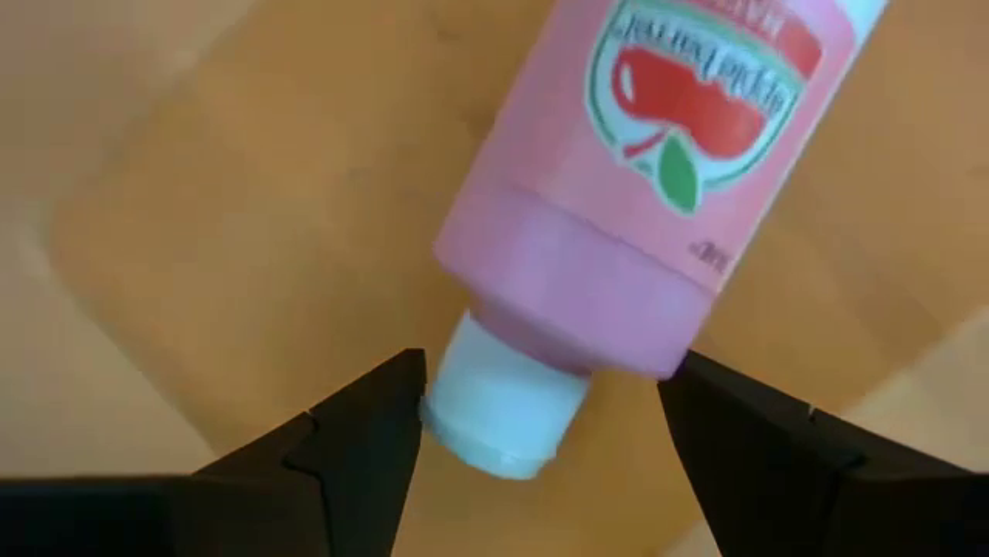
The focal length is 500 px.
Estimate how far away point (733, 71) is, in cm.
7.0
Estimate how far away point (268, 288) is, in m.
0.121
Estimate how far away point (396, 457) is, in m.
0.084
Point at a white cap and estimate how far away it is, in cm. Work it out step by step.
Pixel: (502, 401)
Edge pixels: (440, 374), (561, 438)
Apparent size = √((561 - 440)² + (438 - 374)²) = 137 px
Real size ≈ 2.6 cm
Depth = focal length · real size / apparent size = 500 · 2.6 / 137 = 9.5 cm
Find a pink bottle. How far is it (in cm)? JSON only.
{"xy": [671, 95], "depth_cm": 7.1}
